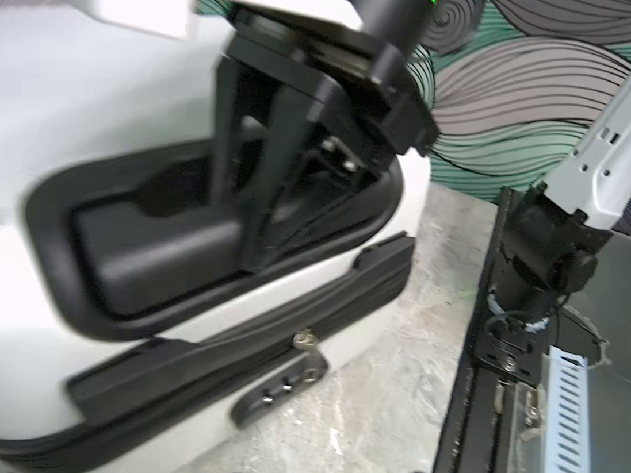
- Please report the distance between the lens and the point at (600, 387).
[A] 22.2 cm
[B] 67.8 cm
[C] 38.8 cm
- [C] 38.8 cm
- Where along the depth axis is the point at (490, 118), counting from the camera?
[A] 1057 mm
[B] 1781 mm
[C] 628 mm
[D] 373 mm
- [C] 628 mm
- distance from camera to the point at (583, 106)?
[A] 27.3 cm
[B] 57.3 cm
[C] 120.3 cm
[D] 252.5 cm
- [B] 57.3 cm
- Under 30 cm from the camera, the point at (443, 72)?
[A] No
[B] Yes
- [A] No
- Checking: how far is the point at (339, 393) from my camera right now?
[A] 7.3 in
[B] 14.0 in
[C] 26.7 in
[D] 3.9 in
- [B] 14.0 in
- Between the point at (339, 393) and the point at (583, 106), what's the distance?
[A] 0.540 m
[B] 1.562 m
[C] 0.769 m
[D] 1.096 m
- [A] 0.540 m
